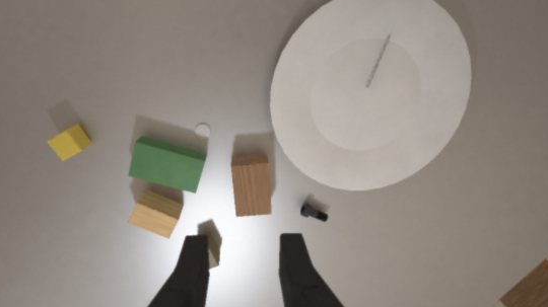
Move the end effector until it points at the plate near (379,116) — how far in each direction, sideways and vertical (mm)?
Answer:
170 millimetres right and 11 millimetres up should do it.
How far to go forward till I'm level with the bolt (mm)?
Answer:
The bolt is 251 millimetres ahead.
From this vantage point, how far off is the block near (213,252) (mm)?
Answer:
403 millimetres or so.
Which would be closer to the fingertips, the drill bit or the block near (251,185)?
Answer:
the block
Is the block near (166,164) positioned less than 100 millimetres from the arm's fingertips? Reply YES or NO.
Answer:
NO
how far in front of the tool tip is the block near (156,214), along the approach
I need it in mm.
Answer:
About 224 millimetres along the axis.
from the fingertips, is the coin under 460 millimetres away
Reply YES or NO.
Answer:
YES
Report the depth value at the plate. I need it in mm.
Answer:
Approximately 376 millimetres.
